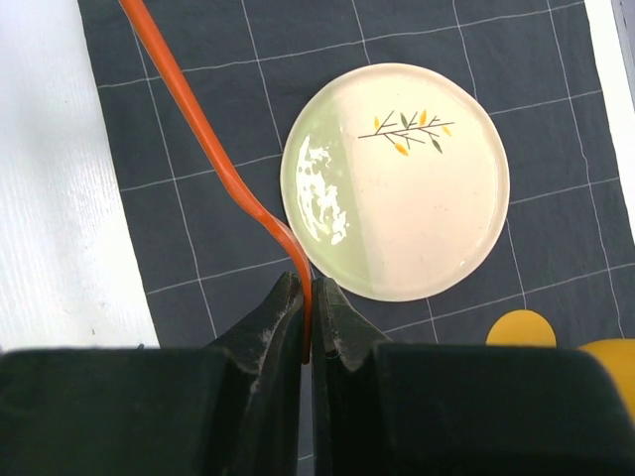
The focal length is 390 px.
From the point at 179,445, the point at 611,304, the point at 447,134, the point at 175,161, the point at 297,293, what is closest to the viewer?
the point at 179,445

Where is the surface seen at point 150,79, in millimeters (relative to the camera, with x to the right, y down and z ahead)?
(-139, -131, 326)

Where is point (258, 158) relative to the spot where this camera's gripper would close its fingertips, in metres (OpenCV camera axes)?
(-0.046, -0.085, 0.188)

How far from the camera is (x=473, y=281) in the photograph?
36.6 cm

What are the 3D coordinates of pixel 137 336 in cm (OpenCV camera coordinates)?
(-14.9, 8.5, 32.4)

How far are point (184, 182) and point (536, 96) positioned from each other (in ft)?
1.120

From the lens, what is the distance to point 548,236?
37.6 centimetres

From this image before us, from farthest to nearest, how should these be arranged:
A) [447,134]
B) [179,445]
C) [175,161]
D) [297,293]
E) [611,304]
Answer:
[611,304] → [447,134] → [175,161] → [297,293] → [179,445]

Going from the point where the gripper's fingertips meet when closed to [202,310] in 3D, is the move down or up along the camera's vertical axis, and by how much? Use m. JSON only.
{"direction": "down", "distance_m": 0.046}

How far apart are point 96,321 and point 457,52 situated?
40.1 centimetres

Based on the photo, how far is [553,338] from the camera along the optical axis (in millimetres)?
375

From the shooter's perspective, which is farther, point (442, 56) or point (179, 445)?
point (442, 56)

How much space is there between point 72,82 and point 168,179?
0.110 metres

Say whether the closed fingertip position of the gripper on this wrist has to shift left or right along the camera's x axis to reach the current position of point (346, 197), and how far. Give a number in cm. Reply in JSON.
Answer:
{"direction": "right", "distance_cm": 3.0}

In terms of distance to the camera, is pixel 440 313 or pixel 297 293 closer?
pixel 297 293

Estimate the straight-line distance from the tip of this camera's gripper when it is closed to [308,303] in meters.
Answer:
0.038

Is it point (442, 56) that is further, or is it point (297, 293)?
point (442, 56)

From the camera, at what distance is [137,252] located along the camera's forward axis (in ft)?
1.063

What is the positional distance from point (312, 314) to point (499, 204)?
0.310m

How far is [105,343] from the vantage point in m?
0.321

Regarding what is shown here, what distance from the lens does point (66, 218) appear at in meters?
0.317

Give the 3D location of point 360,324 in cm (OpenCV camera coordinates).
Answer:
(1.1, 2.1, 9.3)

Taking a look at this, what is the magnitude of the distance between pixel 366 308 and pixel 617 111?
0.323 meters

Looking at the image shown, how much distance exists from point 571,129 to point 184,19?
37.6cm

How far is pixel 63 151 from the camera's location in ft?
1.040

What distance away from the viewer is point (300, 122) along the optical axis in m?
0.334

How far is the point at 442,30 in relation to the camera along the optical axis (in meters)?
0.362
